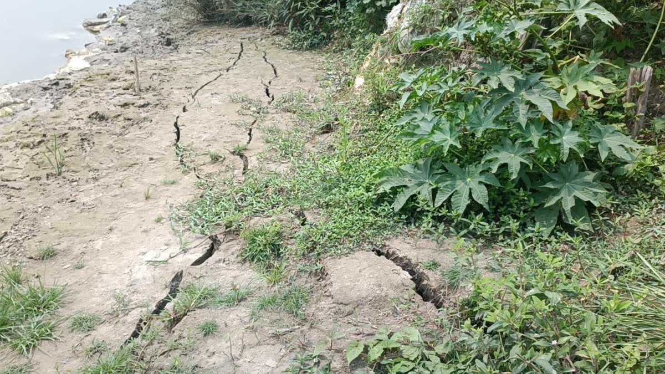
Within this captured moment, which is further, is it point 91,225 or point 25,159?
point 25,159

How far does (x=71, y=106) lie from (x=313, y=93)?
7.14ft

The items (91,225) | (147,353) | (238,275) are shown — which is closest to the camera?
(147,353)

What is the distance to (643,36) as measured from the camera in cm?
359

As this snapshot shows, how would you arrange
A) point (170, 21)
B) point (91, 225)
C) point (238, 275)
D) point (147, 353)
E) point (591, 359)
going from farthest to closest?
point (170, 21), point (91, 225), point (238, 275), point (147, 353), point (591, 359)

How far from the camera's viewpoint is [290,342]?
2473 millimetres

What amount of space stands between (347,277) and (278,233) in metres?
0.54

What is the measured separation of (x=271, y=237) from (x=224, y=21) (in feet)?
17.2

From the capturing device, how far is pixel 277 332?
253cm

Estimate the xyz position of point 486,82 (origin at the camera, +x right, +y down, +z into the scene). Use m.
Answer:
(0.94, -0.64, 3.46)

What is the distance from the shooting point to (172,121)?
15.7ft

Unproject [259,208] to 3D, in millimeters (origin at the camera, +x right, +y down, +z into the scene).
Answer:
(-441, 130, 3404)

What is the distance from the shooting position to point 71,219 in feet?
11.6

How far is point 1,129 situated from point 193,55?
2335mm

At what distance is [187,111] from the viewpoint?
494 cm

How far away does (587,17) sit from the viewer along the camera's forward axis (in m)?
3.47

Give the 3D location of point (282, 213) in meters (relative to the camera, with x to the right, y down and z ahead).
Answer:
(-0.29, 0.15, 3.35)

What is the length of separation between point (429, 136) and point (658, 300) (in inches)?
53.6

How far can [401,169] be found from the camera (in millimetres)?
3205

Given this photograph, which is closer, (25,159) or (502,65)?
(502,65)

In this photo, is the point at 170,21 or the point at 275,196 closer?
the point at 275,196

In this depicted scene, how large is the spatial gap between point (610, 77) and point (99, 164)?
349 cm

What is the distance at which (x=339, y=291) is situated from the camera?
270 cm
